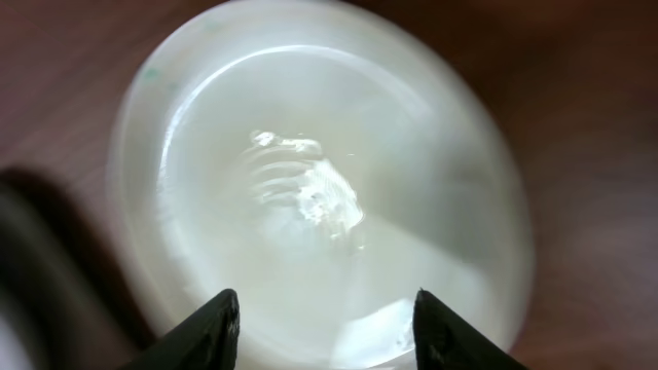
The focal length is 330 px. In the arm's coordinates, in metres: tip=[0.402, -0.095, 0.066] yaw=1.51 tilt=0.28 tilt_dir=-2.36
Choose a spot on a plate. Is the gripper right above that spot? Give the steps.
Plate: pixel (320, 185)
Where the gripper would land: (356, 225)
Gap right in the picture ≈ -0.018 m
Gap up in the picture ≈ 0.018 m
Picture right, in the arm's axes = (cos(yaw), sin(yaw)) = (cos(1.51), sin(1.51)) = (0.061, 0.998)
Picture up, in the arm's axes = (-sin(yaw), cos(yaw)) = (-0.998, 0.061)
Move = gap right * picture right + gap up * picture up = -0.018 * (0.061, 0.998) + 0.018 * (-0.998, 0.061) = (-0.019, -0.017) m
Target = tip + move = (0.402, -0.095) + (-0.019, -0.017) = (0.383, -0.112) m
Length of the move = sqrt((-0.019)^2 + (-0.017)^2) = 0.025 m
Lined up (within 0.02 m)? 0.025 >= 0.02, so no
